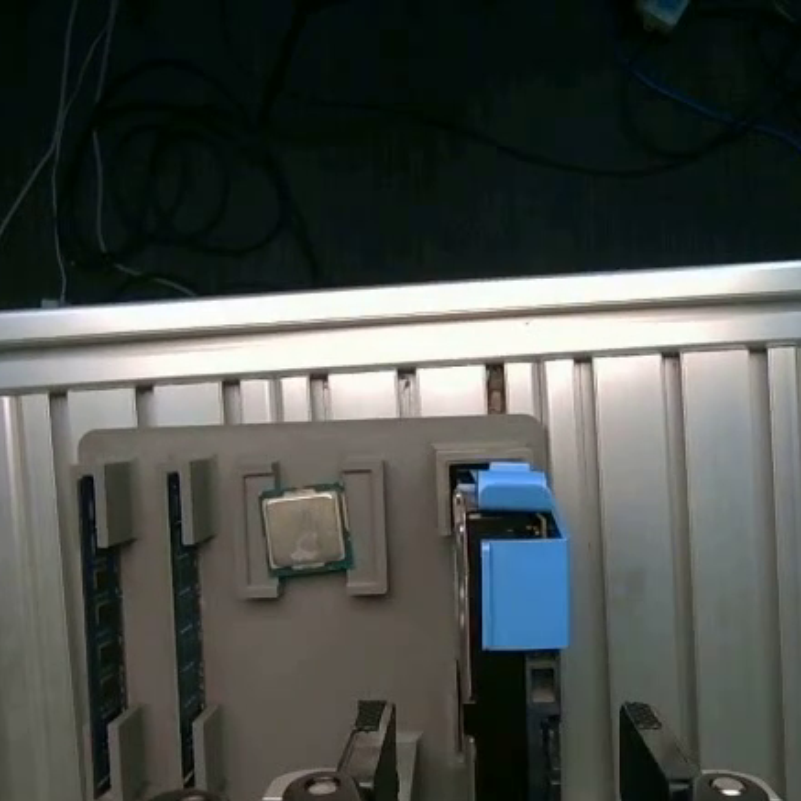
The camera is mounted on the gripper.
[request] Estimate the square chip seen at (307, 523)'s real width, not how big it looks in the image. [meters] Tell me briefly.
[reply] 0.035 meters, roughly.
